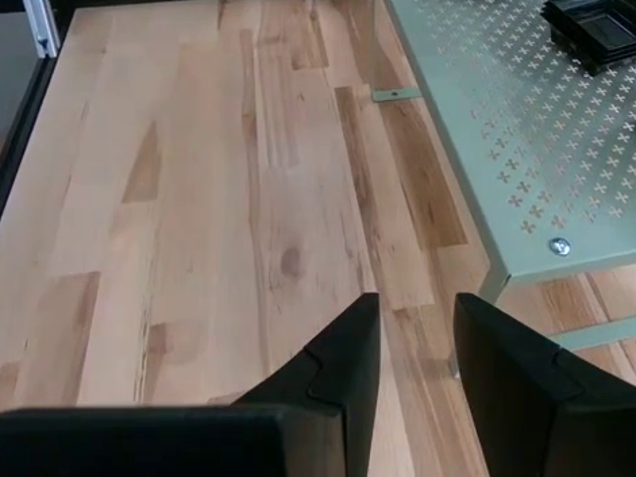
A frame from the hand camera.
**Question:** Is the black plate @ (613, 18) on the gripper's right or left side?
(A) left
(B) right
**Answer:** B

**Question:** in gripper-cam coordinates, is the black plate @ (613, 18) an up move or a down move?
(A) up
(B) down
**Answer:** A

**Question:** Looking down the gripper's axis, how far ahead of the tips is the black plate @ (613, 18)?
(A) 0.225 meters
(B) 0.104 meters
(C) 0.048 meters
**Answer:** A

